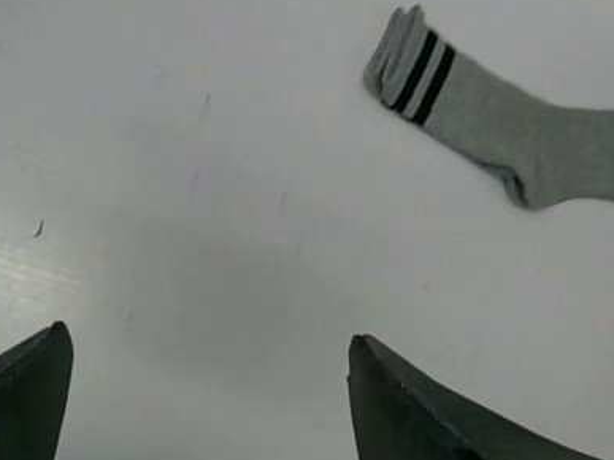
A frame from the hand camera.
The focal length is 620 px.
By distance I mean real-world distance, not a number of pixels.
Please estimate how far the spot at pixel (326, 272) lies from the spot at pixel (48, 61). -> About 235 mm
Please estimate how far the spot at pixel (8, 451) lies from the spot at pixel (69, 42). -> About 362 mm
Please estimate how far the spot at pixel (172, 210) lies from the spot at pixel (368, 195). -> About 149 mm
